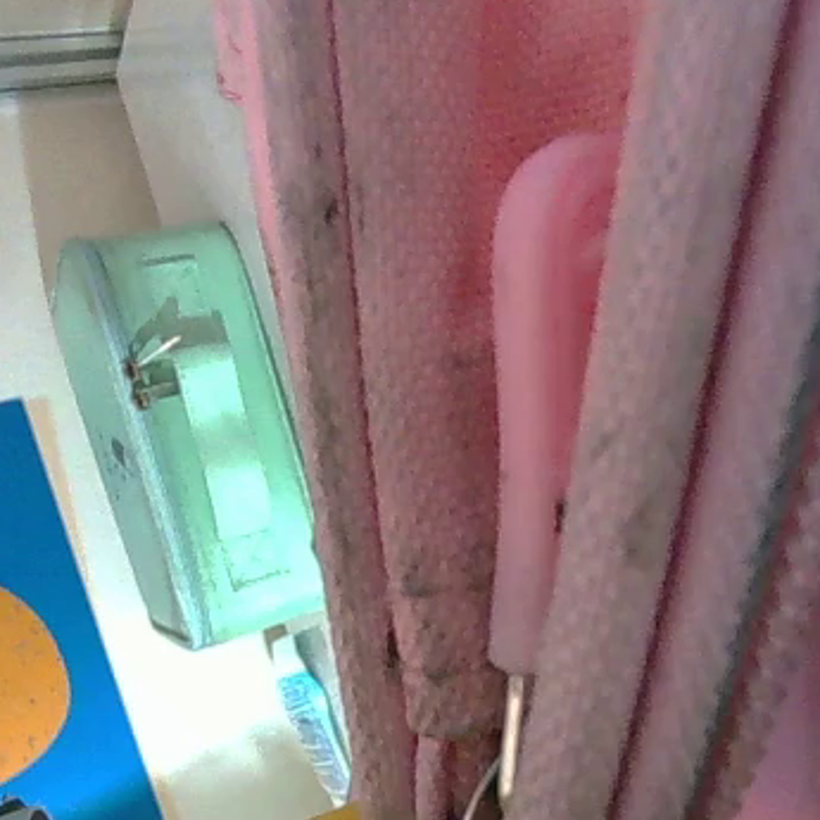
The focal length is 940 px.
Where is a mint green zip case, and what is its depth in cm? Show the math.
Location: (155, 314)
Endpoints: (131, 238), (252, 631)
Span in pixels = √((252 − 131)² + (631 − 238)²) = 411 px
Real span ≈ 23.6 cm
Distance = focal length × real span / span in pixels = 940 × 23.6 / 411 = 54.0 cm
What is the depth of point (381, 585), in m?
0.07
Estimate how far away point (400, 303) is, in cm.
6.3
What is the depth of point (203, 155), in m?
0.56
